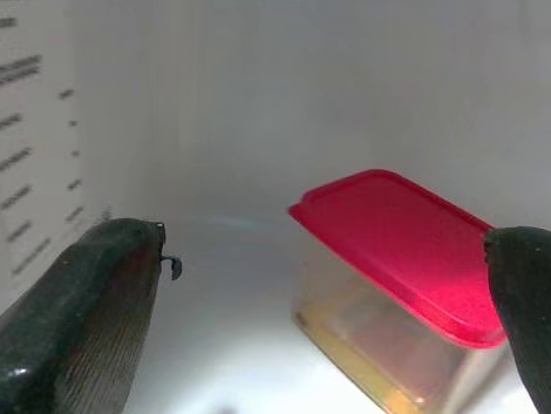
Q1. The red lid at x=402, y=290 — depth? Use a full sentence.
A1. As far as I can tell, the red lid at x=402, y=290 is 0.16 metres from the camera.

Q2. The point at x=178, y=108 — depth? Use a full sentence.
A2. As far as I can tell, the point at x=178, y=108 is 0.24 metres from the camera.

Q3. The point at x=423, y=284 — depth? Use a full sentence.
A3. As far as I can tell, the point at x=423, y=284 is 0.16 metres from the camera.

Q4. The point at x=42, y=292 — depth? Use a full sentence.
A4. As far as I can tell, the point at x=42, y=292 is 0.07 metres from the camera.

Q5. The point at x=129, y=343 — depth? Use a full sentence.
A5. As far as I can tell, the point at x=129, y=343 is 0.08 metres from the camera.

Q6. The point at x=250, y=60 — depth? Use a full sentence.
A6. As far as I can tell, the point at x=250, y=60 is 0.23 metres from the camera.

